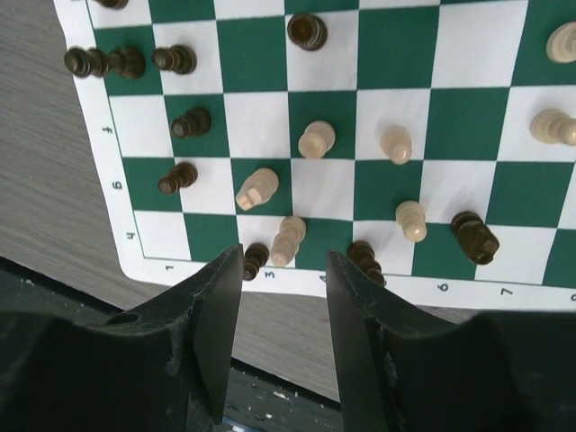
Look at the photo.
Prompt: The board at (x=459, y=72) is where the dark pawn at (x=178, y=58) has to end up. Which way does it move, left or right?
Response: right

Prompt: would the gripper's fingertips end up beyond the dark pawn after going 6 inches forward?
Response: yes

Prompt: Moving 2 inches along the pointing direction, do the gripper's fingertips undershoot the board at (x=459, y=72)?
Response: yes

